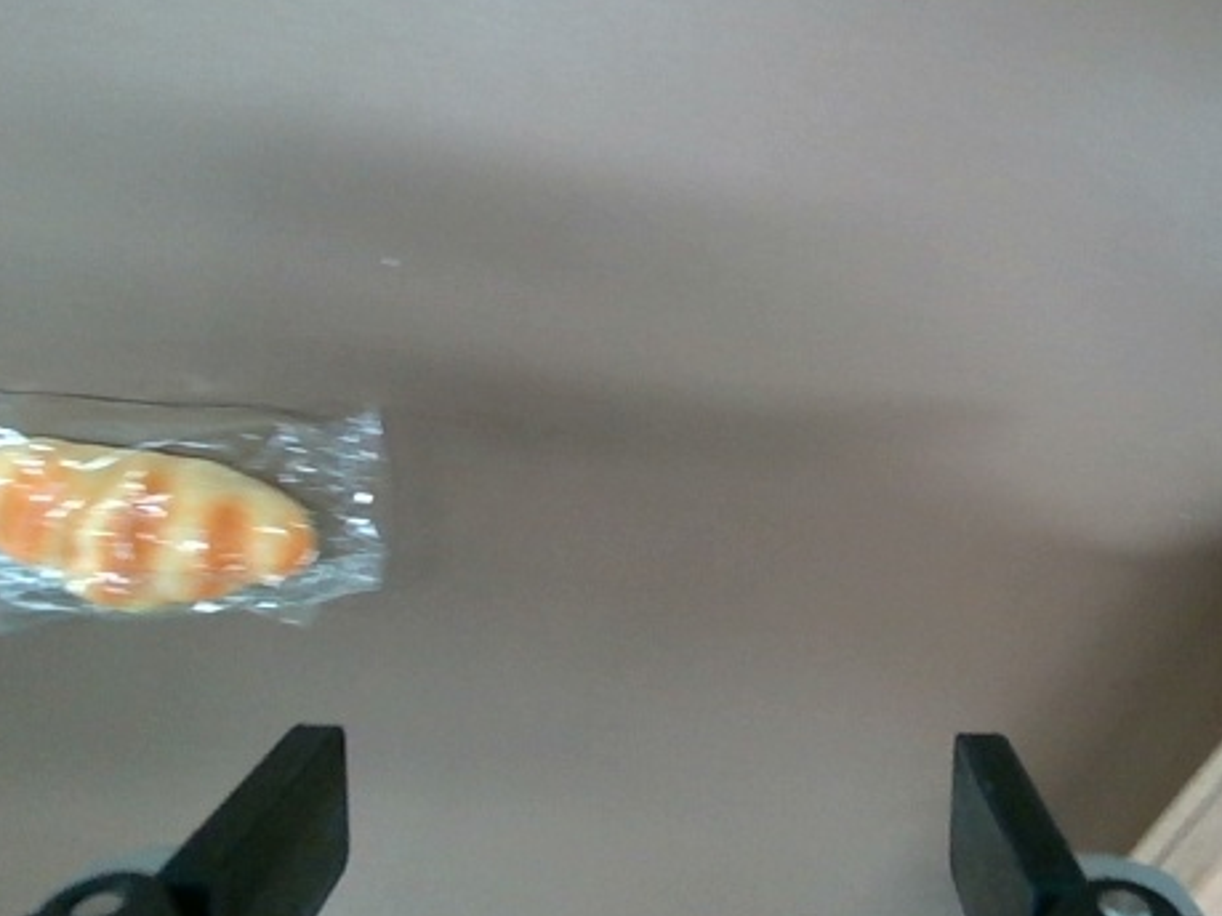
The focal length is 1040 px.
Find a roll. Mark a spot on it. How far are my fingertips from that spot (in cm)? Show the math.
Where the fingertips would meet: at (641, 694), depth ≈ 16.3 cm
Roll: at (118, 520), depth ≈ 40.2 cm
Ahead = object depth − fingertip depth = 40.2 − 16.3 = 23.9 cm
Right of the fingertips ≈ -22.3 cm
Down from the fingertips ≈ 0.9 cm
Total distance = √(ahead² + right² + down²) = √(23.9² + (-22.3)² + 0.9²) = 32.7 cm
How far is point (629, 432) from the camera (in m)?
0.475
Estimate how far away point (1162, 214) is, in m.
0.507
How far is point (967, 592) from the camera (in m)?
0.547
